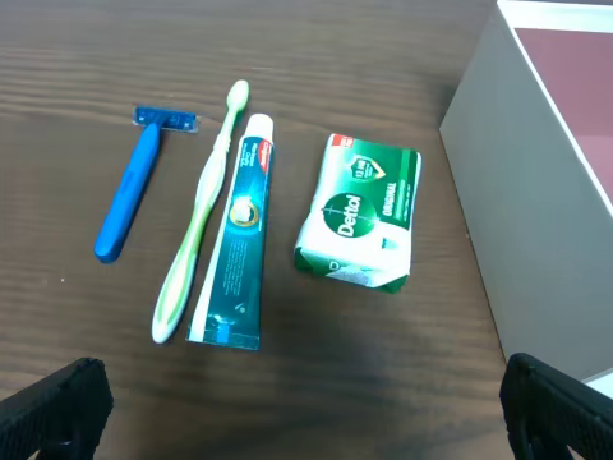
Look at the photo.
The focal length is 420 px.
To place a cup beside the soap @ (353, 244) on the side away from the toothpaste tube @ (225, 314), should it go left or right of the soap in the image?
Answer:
Right
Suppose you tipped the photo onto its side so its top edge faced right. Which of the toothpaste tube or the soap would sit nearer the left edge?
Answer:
The toothpaste tube
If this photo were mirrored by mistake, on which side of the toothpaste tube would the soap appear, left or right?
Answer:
Left
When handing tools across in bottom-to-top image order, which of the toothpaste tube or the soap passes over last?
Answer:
The soap
